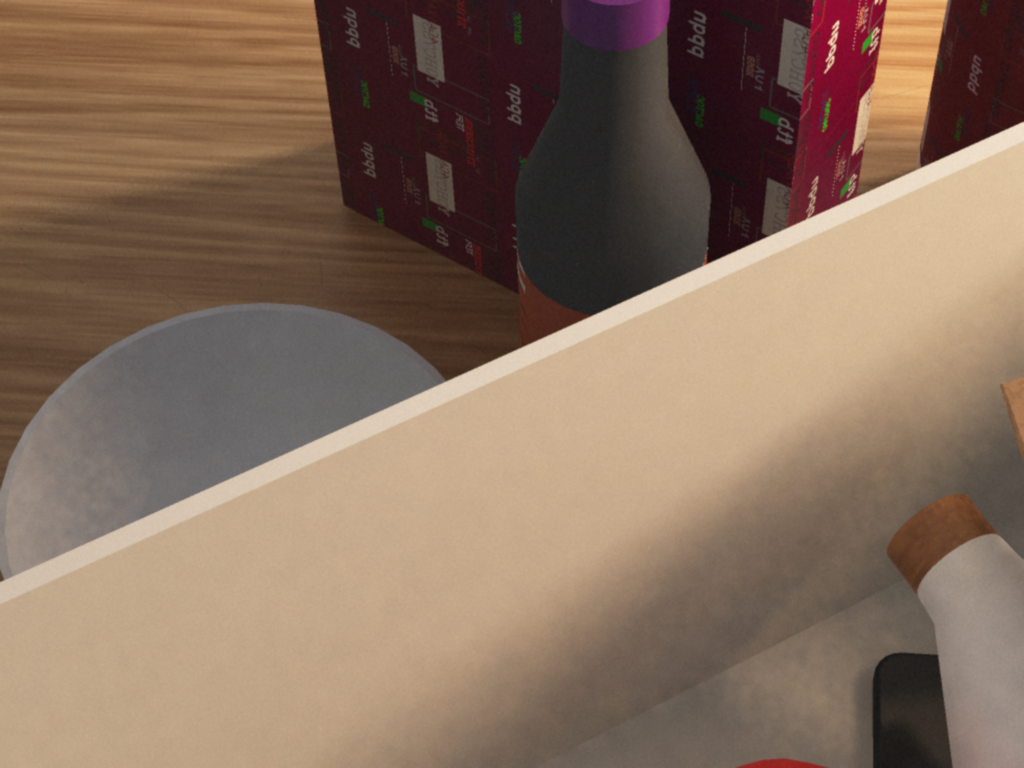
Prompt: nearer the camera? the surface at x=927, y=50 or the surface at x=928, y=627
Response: the surface at x=928, y=627

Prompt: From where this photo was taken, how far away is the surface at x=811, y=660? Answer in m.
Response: 0.693 meters

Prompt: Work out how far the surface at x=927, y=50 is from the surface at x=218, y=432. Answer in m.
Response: 0.339 meters

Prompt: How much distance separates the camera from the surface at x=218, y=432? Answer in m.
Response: 0.745 meters

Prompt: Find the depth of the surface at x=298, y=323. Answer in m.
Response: 0.734 meters

